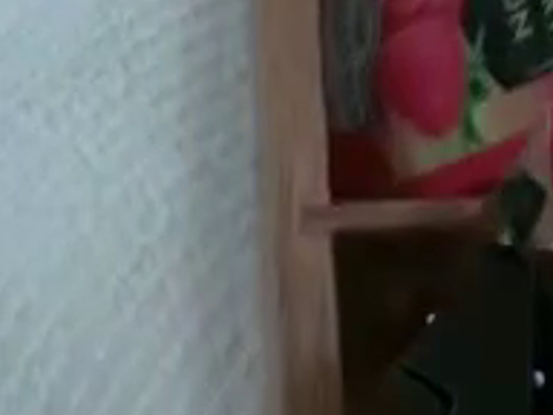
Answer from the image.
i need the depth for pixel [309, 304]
Approximately 5 inches.
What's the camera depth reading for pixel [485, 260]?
Maybe 4 inches.
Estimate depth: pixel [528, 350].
It's about 3 inches away.
